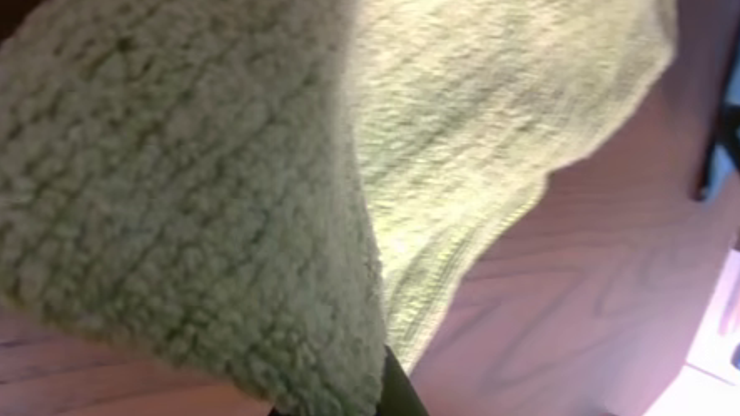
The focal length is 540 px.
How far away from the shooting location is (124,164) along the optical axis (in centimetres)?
6.7

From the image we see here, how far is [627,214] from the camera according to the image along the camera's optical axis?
0.360 m

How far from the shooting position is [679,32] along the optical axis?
312 millimetres

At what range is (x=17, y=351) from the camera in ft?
0.314

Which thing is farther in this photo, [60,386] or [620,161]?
[620,161]

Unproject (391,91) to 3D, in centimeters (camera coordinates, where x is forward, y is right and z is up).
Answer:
(13.5, 0.5, 2.9)

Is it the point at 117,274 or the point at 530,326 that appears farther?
the point at 530,326

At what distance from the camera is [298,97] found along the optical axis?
82 millimetres

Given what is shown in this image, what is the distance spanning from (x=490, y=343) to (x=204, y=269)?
0.211 metres

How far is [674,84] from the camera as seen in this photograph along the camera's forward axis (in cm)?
33.9

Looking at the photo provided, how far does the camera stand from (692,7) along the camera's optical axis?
1.035ft

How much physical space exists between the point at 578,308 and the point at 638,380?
0.343 metres

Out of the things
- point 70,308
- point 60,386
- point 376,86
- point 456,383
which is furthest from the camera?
point 456,383

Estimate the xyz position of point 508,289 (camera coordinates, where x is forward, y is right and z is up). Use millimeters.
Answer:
(254, 63, -37)

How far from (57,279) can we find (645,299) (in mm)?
522

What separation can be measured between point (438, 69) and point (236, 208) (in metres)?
0.085

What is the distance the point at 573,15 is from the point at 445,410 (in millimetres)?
173

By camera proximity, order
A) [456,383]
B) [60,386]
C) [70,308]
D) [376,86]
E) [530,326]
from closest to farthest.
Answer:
[70,308] → [60,386] → [376,86] → [456,383] → [530,326]

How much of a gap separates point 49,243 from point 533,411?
34.9 centimetres

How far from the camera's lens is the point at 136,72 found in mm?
68

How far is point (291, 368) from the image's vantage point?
78 millimetres

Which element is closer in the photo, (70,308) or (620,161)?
(70,308)

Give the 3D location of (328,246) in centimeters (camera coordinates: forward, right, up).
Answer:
(8.5, -0.7, -0.6)
